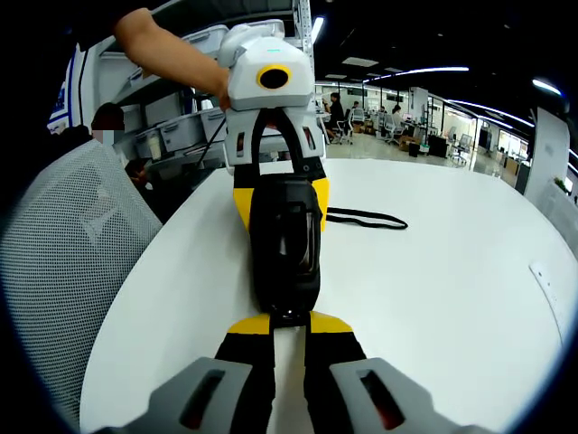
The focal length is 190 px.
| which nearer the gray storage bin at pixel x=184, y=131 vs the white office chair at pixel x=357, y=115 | the gray storage bin |
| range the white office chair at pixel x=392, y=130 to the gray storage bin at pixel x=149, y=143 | 522.0 cm |
